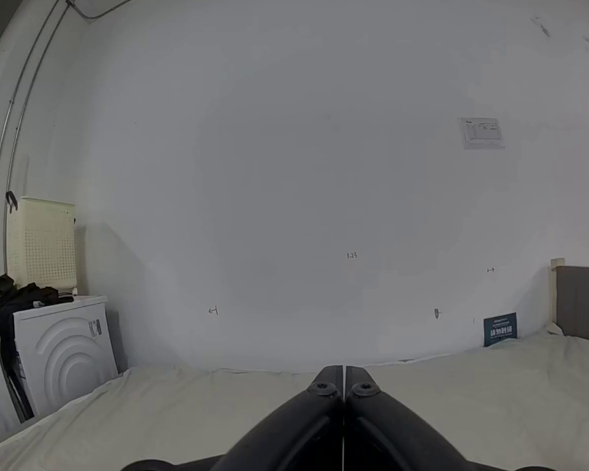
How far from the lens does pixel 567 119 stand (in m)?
0.958

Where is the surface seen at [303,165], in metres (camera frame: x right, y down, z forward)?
(0.034, -0.306, 1.216)

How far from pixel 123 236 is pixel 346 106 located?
1311 mm

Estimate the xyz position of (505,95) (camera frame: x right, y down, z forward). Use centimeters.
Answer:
(102.7, -73.3, 104.6)

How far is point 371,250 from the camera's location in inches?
44.69

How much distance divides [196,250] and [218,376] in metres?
0.564

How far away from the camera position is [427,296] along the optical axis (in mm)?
1075

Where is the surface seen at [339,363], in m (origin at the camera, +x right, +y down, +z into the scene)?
(0.177, 0.548, 1.125)

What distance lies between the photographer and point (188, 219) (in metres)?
1.308

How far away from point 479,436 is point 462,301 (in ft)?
2.291

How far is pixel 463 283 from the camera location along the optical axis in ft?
3.432

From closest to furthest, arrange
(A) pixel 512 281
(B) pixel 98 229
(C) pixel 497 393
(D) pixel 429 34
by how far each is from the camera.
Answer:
(C) pixel 497 393 < (A) pixel 512 281 < (D) pixel 429 34 < (B) pixel 98 229

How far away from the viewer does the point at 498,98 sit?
1053mm

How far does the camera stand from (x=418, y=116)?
1130 mm

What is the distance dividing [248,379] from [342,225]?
0.735 m

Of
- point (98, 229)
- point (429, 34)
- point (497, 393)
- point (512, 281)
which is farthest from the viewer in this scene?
point (98, 229)

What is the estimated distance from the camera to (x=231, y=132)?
4.247ft

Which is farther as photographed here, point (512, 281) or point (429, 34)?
point (429, 34)

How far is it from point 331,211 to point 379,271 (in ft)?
1.052

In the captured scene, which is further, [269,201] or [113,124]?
[113,124]

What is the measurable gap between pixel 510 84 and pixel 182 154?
1.732 m

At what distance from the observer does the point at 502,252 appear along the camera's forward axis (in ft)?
3.334

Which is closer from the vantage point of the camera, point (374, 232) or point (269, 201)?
point (374, 232)
